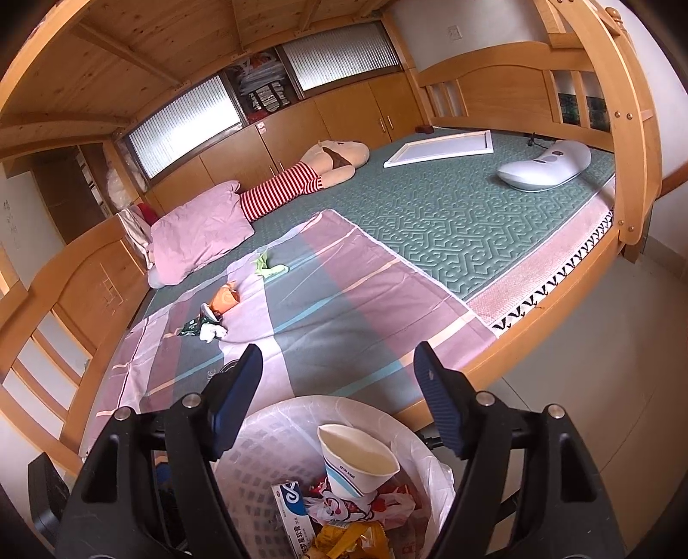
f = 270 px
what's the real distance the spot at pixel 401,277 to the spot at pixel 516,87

42.9 in

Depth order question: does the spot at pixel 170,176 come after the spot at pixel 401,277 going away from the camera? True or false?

true

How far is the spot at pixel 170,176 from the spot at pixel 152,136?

13.4 in

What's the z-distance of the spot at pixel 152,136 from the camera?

47.3 in

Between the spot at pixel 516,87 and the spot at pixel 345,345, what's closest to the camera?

the spot at pixel 345,345

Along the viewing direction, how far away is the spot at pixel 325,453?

8.7 in

